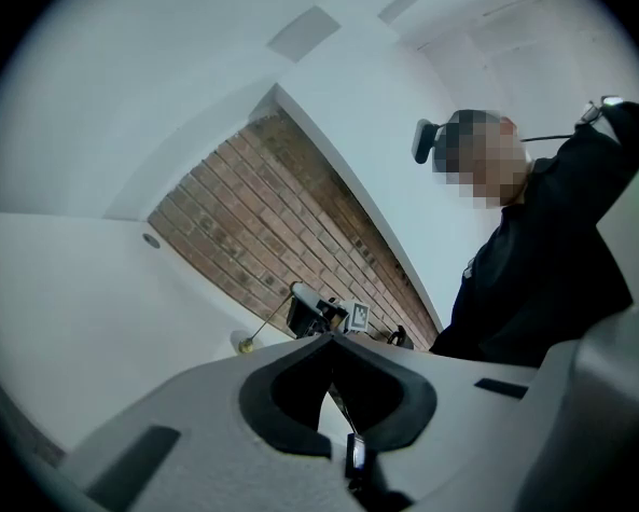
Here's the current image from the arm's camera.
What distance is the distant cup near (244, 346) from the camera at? ~18.3 inches
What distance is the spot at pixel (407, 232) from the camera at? ~29.0 inches
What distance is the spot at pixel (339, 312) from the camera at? ~12.7 inches
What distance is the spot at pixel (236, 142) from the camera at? ~20.4 inches
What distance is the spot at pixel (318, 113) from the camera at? ~18.7 inches
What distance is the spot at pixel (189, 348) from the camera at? ~12.2 inches
